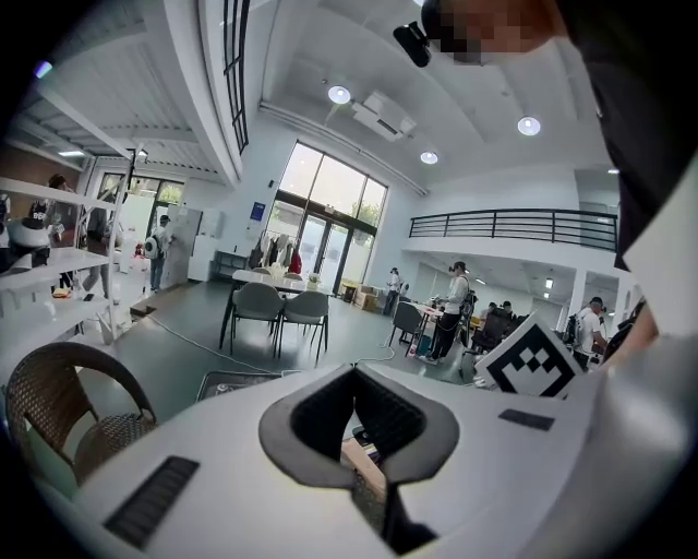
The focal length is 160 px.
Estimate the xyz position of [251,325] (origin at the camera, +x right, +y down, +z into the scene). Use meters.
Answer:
(-1.406, 0.620, 2.032)

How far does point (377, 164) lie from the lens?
4590 mm

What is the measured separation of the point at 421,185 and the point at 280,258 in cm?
546.5

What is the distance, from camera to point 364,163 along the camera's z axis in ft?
15.39

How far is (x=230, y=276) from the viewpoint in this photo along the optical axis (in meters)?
3.51

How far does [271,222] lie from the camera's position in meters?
4.05

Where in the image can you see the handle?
(366, 466)

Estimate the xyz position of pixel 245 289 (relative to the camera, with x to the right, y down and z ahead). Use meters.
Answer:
(-0.899, 0.073, 1.243)

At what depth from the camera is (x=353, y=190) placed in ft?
16.25

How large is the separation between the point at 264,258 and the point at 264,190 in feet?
5.92

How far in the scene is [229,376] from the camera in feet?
1.44

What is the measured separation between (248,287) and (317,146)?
5.06 metres

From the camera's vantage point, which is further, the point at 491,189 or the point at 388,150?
the point at 388,150

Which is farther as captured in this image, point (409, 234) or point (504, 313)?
point (409, 234)

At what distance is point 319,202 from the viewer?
454.9cm

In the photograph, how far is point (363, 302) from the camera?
15.756ft

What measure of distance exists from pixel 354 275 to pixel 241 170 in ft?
14.42

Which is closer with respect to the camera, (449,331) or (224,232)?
(449,331)
